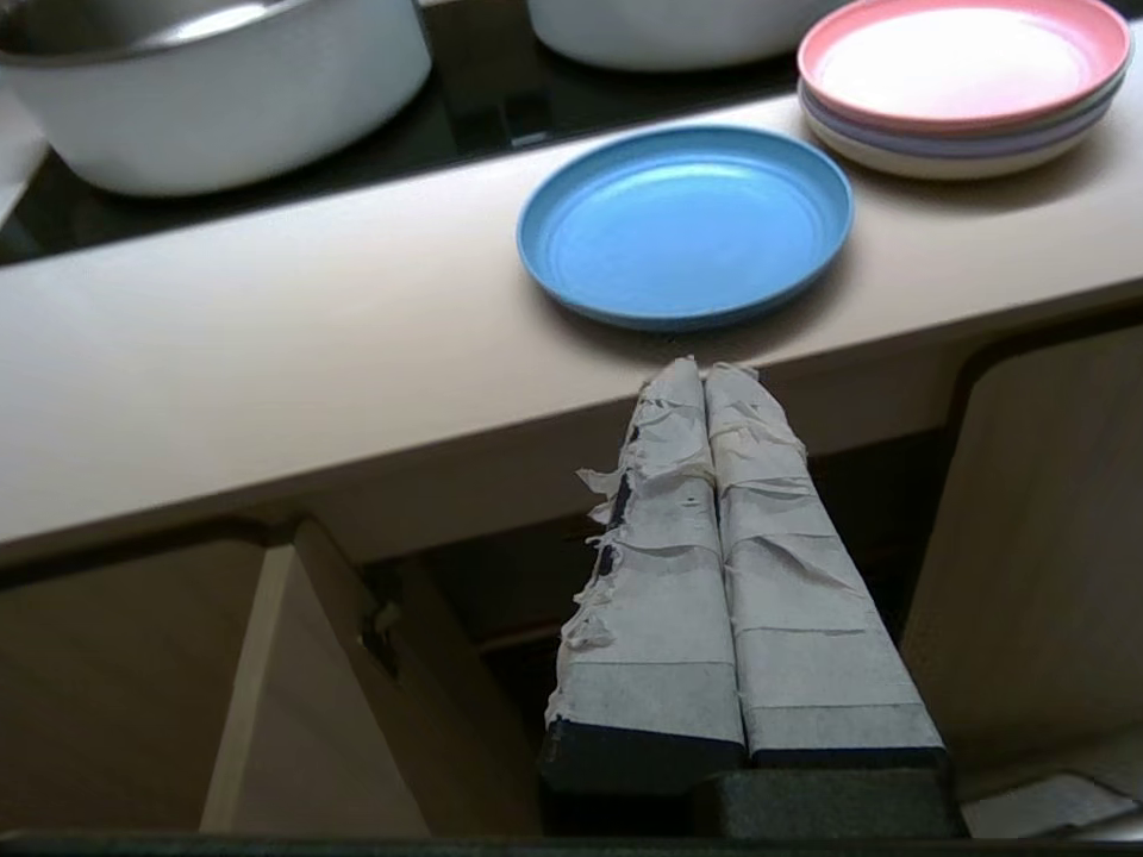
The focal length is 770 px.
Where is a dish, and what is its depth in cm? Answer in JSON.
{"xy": [685, 224], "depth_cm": 48.2}
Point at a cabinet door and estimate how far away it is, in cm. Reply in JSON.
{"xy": [280, 702], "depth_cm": 37.2}
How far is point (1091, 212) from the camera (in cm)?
44.3
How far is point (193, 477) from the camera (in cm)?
39.7
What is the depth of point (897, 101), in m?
0.52
